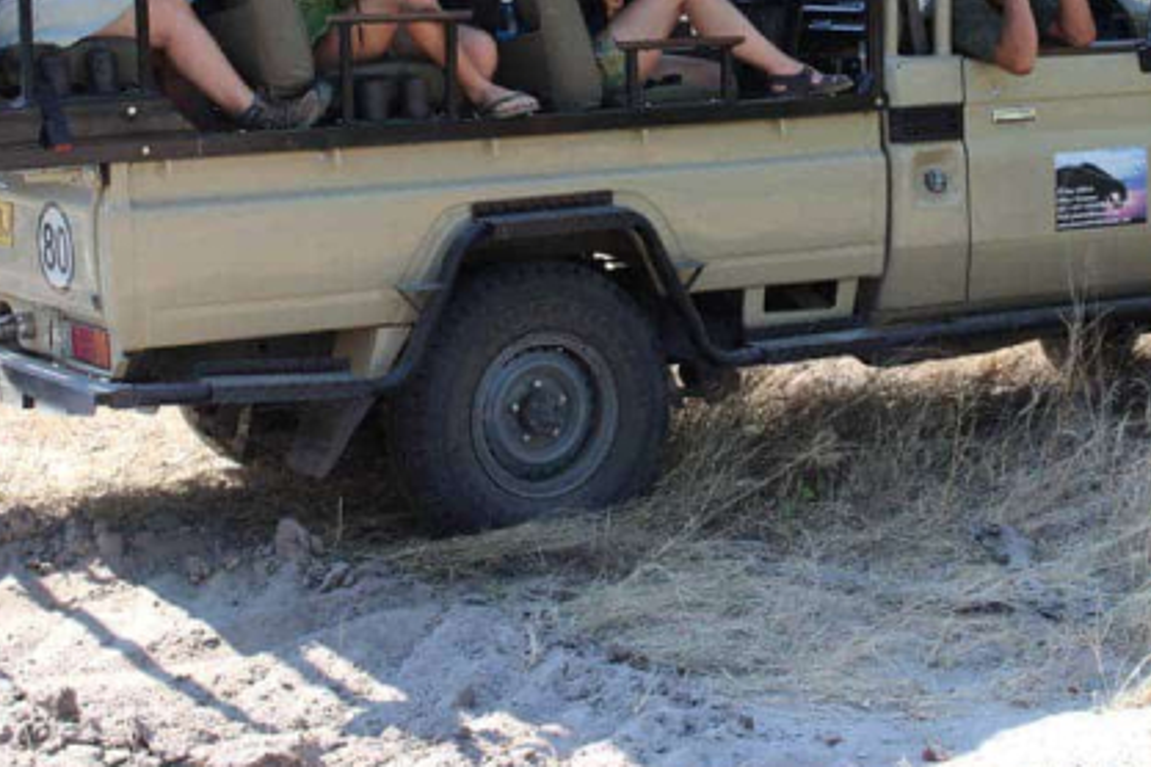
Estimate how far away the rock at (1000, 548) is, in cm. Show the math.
Edges: (981, 525), (1027, 566)
Actual size: about 15.5 cm
Size in pixels = sqrt((1027 - 981)^2 + (566 - 525)^2) = 62 px
Focal length: about 2360 px
Depth = focal length * actual size / size in pixels = 2360 * 15.5 / 62 = 590.0 cm
